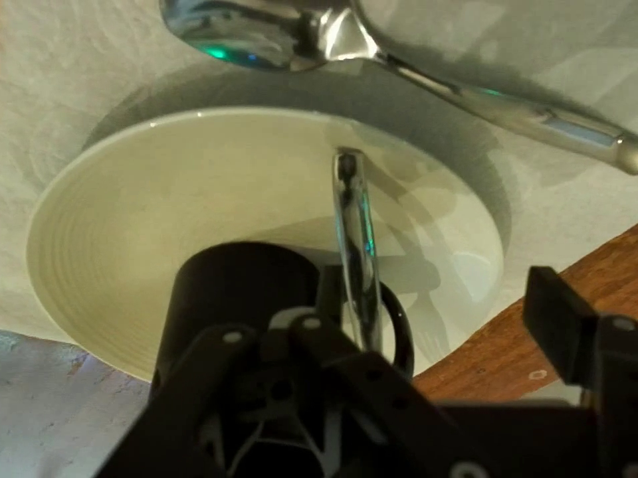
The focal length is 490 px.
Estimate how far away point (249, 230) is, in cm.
23.0
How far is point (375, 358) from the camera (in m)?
0.100
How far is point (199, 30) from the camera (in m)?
0.143
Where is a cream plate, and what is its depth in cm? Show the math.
Position in the image: (204, 178)
Edge pixels: (27, 248), (498, 234)
Size in pixels = sqrt((498 - 27)^2 + (248 - 234)^2) = 471 px
Actual size ≈ 19.6 cm
Distance = focal length * actual size / size in pixels = 490 * 19.6 / 471 = 20.4 cm
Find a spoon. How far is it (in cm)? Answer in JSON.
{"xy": [284, 35], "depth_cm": 14.8}
